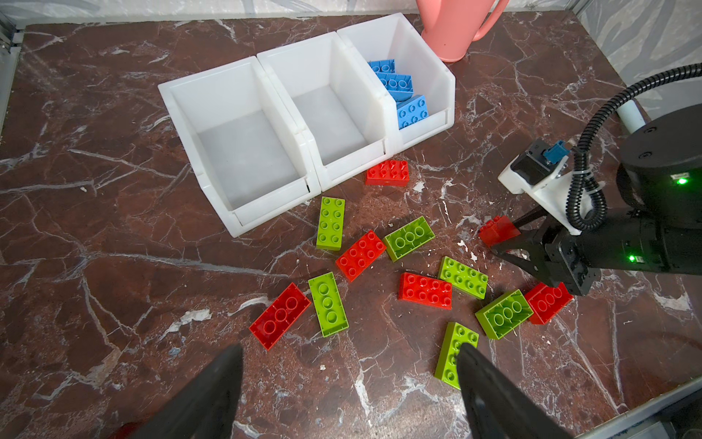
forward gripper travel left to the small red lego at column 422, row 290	6.9 inches
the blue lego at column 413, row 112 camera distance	14.2 inches
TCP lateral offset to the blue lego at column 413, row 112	Right by 3.9 inches
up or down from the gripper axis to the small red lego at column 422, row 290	Down
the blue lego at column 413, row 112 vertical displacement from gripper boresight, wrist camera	Up by 2.2 inches
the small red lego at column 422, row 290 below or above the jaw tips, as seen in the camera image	Above
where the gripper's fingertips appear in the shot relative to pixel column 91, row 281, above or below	Below
